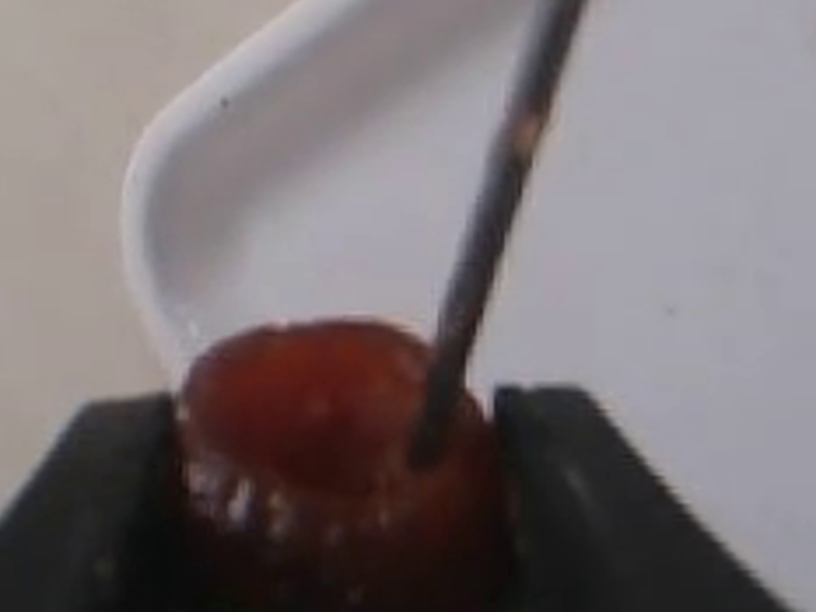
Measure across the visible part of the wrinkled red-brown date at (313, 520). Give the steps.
Real size ≈ 2.0 cm
Opposite edges: (188, 530), (502, 507)
Size in the image = √((502 − 188)² + (530 − 507)²) = 315 px
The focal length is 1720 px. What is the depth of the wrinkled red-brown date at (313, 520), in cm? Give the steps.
Depth = focal length × real size ÷ size in the image = 1720 × 2.0 ÷ 315 = 10.9 cm
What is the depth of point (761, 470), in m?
0.229
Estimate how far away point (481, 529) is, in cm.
10.8
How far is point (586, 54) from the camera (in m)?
0.232
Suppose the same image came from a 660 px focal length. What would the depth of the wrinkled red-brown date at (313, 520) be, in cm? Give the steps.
Depth = focal length × real size ÷ size in the image = 660 × 2.0 ÷ 315 = 4.2 cm
